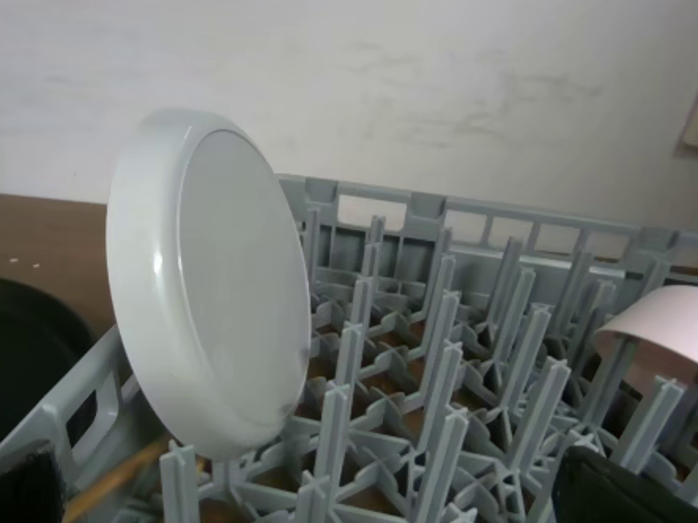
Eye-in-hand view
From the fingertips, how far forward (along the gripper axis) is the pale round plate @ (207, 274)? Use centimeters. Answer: Looks like 12.6 cm.
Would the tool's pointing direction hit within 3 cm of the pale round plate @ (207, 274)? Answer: No.
